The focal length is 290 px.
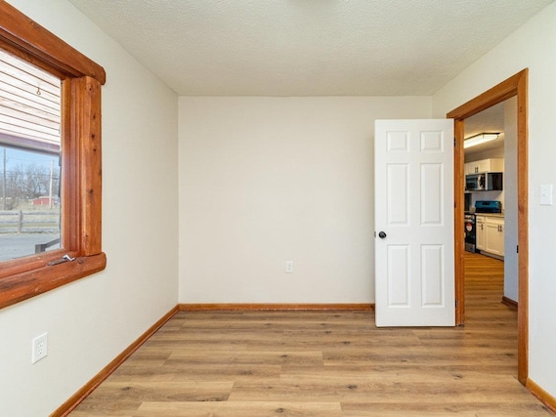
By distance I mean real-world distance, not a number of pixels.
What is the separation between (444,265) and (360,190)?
1108 mm

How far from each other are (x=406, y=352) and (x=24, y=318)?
100 inches

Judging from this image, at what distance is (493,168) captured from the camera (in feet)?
21.0

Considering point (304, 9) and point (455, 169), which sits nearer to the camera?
point (304, 9)

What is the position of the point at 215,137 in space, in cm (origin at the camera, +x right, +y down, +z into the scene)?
(-71, -81, 326)

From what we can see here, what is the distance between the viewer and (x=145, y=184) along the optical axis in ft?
8.42

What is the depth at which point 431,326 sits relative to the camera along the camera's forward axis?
2.80 meters

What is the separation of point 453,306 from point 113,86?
3.53 meters

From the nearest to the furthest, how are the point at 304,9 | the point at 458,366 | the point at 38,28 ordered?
the point at 38,28, the point at 304,9, the point at 458,366

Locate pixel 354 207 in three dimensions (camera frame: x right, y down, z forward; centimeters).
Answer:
(86, -1, 326)

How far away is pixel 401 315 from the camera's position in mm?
2800

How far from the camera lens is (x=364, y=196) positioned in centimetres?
326

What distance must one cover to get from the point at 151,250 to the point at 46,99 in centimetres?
146

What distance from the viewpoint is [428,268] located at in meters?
2.81

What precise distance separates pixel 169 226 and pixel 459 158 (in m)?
3.00

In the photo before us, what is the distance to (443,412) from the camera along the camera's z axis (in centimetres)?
167

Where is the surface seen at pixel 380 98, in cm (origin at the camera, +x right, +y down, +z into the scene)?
(114, -123, 323)

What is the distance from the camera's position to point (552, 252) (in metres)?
1.76

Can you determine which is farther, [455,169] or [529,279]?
[455,169]

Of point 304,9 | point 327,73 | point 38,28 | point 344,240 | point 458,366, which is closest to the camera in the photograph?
point 38,28

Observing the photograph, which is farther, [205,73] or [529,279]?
[205,73]

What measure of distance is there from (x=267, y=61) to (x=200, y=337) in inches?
98.0

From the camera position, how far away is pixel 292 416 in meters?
1.64
